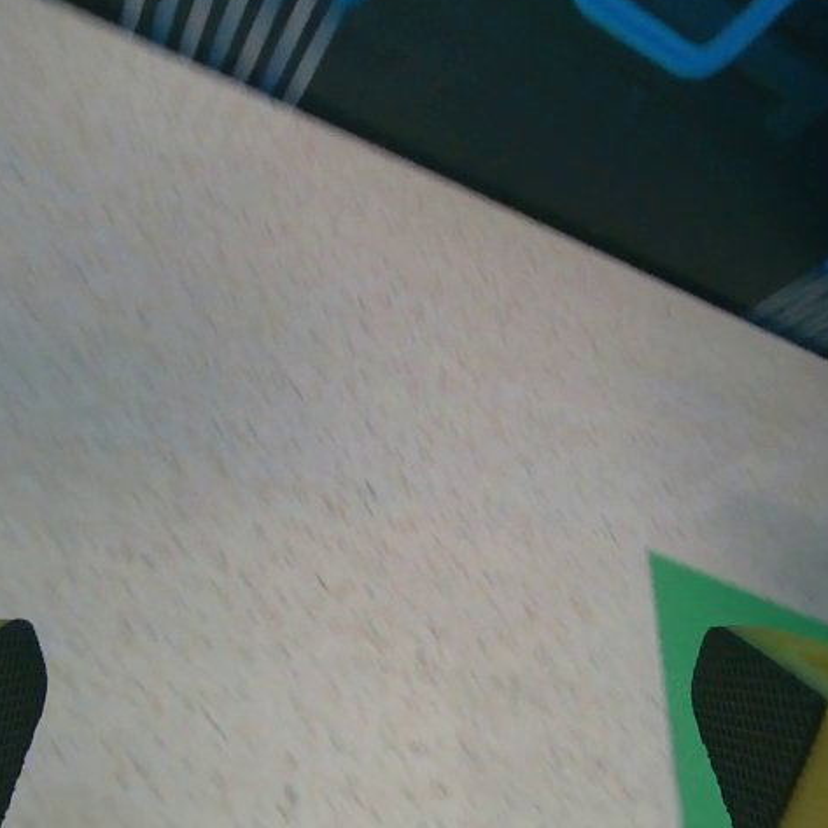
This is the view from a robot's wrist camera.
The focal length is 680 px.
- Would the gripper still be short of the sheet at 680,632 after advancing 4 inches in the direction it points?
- yep
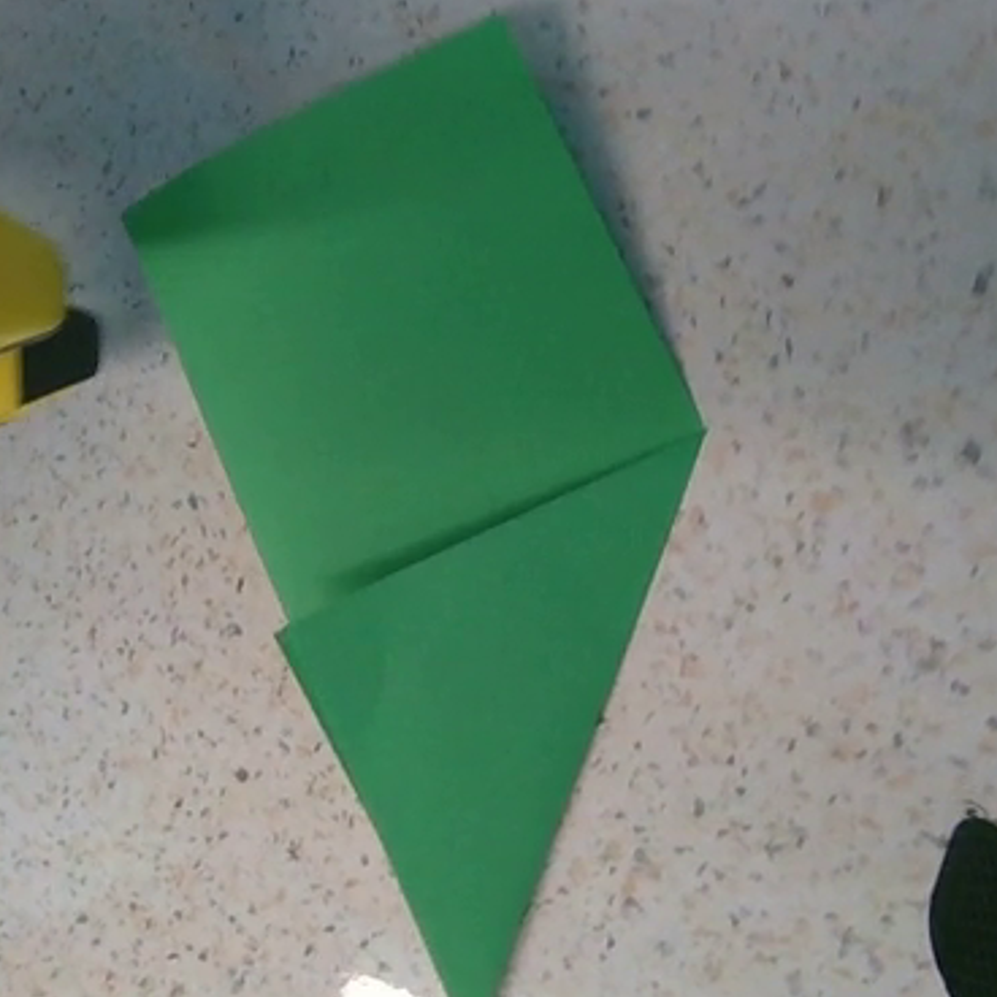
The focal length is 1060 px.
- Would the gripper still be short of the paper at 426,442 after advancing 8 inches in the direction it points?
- nope
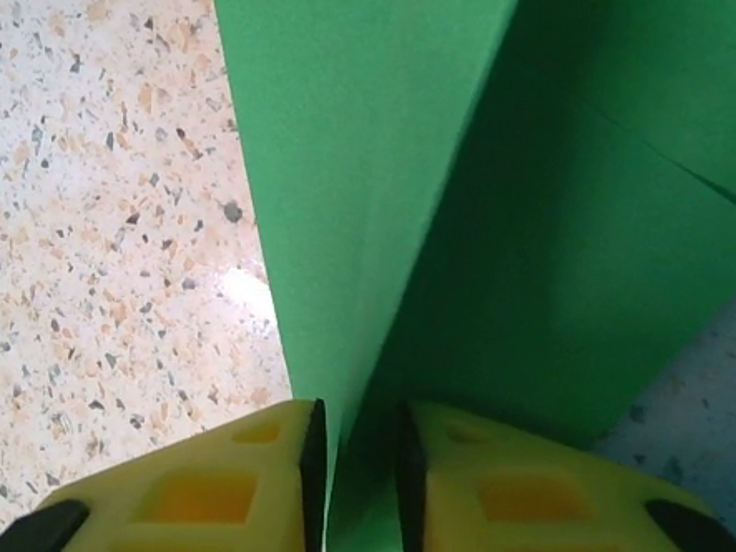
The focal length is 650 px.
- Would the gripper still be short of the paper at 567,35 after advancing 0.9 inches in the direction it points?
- nope
